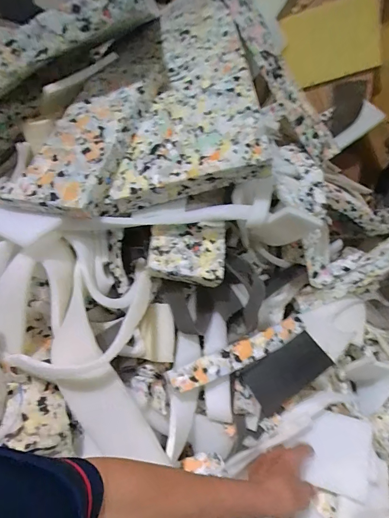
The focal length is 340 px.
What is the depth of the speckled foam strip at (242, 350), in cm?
54.2
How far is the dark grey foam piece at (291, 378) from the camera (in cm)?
55.6
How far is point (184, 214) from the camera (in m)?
0.49
